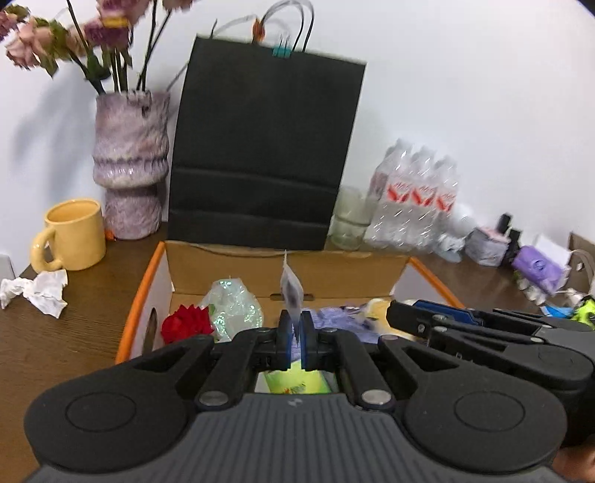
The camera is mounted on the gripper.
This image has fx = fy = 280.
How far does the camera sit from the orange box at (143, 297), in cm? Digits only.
20.6
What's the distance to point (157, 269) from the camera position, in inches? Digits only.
9.9
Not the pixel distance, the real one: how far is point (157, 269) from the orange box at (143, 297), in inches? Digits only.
2.0
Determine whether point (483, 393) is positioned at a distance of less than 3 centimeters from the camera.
No
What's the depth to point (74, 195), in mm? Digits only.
450
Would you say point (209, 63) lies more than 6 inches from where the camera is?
Yes
